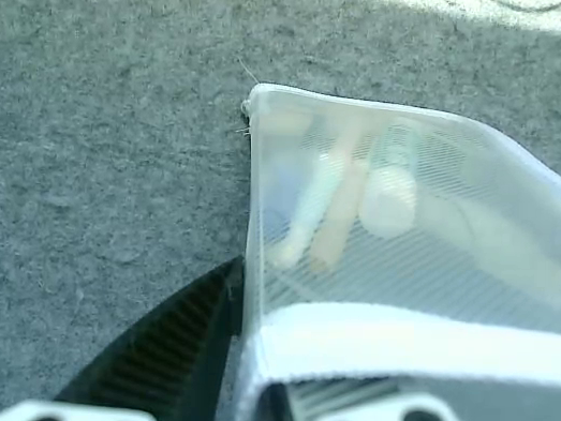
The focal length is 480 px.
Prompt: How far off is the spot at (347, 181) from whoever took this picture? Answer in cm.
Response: 24.2 centimetres

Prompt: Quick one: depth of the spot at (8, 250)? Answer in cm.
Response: 26.3 centimetres

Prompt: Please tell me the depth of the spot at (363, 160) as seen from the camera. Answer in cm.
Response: 25.3 centimetres

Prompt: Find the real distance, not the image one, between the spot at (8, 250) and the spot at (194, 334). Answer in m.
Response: 0.203 metres

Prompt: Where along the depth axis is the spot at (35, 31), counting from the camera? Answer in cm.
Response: 25.9 centimetres

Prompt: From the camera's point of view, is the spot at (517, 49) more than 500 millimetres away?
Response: no

